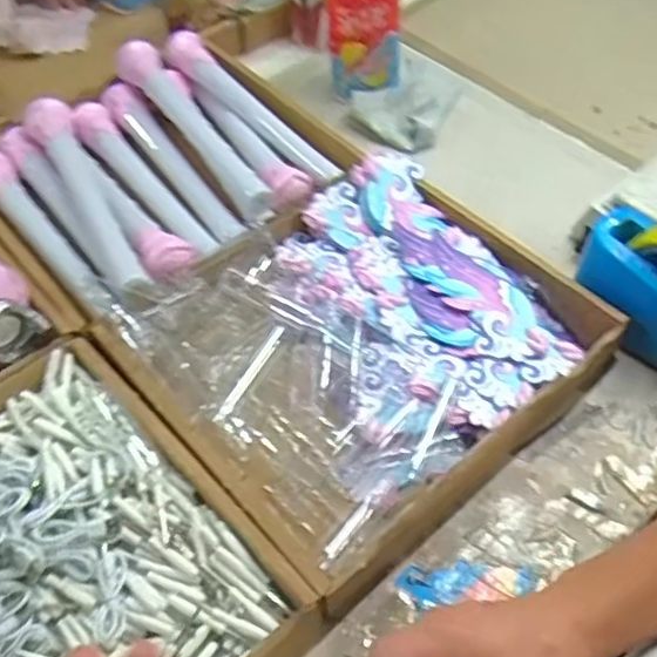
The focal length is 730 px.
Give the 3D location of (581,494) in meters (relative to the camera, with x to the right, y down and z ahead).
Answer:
(0.219, 0.144, 0.624)

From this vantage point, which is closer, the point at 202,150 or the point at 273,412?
the point at 273,412

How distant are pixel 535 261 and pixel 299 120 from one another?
340 millimetres

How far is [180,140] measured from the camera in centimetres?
85.7

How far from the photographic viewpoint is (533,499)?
0.625 metres

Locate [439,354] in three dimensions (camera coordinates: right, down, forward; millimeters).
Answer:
(104, 25, 679)

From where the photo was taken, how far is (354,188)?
0.797 metres

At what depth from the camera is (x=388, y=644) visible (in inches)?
14.23

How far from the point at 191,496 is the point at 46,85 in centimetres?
66.8

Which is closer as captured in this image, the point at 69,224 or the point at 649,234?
the point at 649,234

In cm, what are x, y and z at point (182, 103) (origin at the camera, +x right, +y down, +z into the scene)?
(-17.6, -27.0, 87.5)

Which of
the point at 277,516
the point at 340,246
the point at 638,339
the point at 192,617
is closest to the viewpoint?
the point at 192,617

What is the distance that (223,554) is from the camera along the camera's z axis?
0.569 metres

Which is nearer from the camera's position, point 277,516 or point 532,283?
point 277,516

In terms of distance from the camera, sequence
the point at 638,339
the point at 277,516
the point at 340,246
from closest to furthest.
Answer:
1. the point at 277,516
2. the point at 638,339
3. the point at 340,246

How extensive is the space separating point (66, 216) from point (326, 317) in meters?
0.337

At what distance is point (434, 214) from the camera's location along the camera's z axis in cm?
77.7

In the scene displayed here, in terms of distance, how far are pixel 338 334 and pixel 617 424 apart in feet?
0.888

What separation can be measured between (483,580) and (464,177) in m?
0.507

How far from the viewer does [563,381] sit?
0.656 m

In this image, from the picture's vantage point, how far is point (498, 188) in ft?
2.947

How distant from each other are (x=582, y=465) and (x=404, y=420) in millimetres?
164

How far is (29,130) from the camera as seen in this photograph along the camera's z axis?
0.853m
